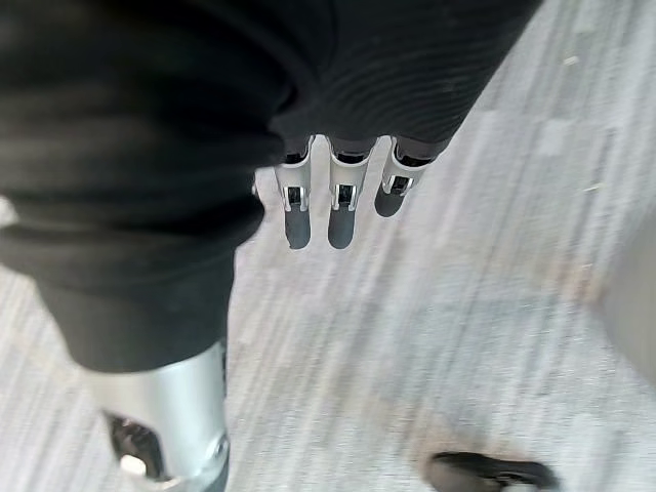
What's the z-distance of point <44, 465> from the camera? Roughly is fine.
0.78 meters
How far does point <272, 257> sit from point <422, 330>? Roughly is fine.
0.33 meters
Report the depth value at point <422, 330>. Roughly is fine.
0.53 meters
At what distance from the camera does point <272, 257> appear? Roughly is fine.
0.66 meters
